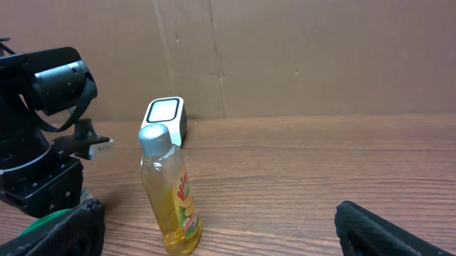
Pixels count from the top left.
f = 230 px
From the wrist camera view, how far is the bottle from the fingertips, in cm?
I estimate 16.1 cm.
